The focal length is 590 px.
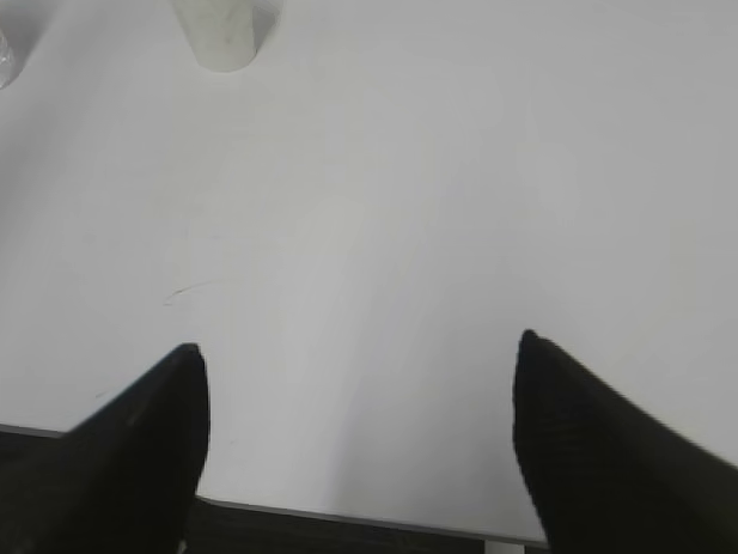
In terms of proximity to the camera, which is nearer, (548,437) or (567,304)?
(548,437)

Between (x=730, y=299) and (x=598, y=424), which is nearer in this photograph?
(x=598, y=424)

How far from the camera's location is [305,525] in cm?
31.1

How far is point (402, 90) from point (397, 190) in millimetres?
106

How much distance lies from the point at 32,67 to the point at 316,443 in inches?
15.96

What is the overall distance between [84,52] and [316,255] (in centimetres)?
29.8

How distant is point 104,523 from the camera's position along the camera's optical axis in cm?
7.4

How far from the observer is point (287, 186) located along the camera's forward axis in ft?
1.389

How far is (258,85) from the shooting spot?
480mm

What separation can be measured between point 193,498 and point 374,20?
49.5 centimetres

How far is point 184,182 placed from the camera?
0.425 meters

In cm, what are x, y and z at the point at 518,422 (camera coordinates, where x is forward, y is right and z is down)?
(11.9, 3.0, 2.9)

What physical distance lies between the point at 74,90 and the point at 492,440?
41.9 cm

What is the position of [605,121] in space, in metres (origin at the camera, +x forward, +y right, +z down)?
(0.455, 0.184, -0.121)

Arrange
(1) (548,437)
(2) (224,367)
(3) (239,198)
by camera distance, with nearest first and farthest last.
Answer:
(1) (548,437) < (2) (224,367) < (3) (239,198)

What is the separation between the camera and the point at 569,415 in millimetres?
95

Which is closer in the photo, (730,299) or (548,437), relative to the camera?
(548,437)

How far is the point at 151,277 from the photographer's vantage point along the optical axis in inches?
15.08

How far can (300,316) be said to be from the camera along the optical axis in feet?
1.206

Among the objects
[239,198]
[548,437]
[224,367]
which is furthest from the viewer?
[239,198]

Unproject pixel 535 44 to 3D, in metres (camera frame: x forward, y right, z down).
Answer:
(0.505, 0.144, -0.201)

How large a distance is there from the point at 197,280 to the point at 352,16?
297 mm

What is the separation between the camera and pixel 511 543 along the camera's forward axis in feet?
1.042
